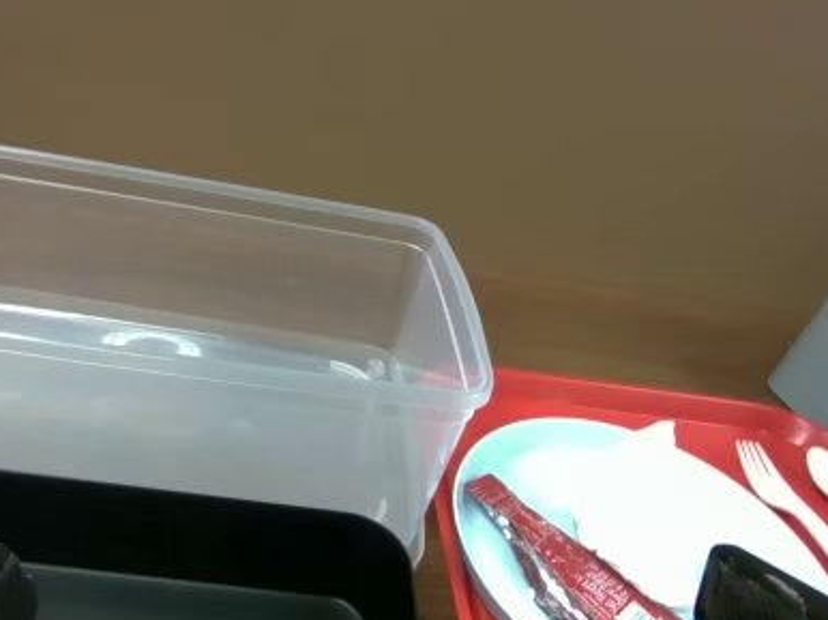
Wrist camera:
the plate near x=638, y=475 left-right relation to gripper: right
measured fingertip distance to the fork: 0.400 m
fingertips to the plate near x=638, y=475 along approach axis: 0.250 m
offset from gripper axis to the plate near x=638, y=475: right by 0.155 m / down by 0.174 m
